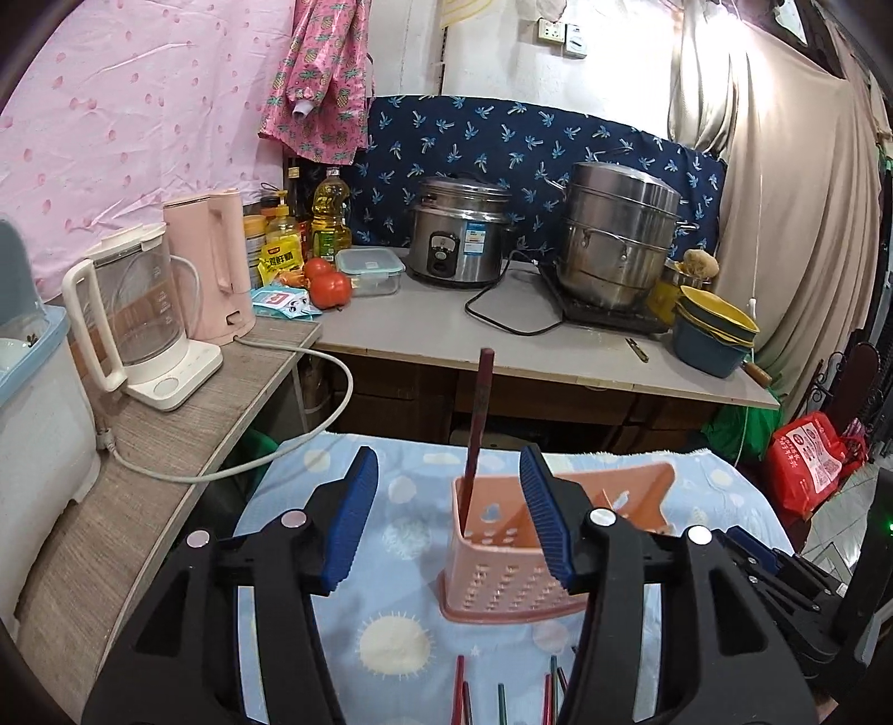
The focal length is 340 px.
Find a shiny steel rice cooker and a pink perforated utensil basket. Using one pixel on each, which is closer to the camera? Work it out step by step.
Shiny steel rice cooker: pixel (460, 230), depth ≈ 73.8 cm
Pink perforated utensil basket: pixel (494, 580), depth ≈ 19.9 cm
Depths: 19.9 < 73.8
Answer: pink perforated utensil basket
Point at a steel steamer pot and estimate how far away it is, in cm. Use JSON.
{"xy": [621, 220], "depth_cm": 60.7}
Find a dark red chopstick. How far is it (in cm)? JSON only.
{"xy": [485, 366], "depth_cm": 18.9}
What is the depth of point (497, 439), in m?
1.030
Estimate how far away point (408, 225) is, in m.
1.053
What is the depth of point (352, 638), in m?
0.217
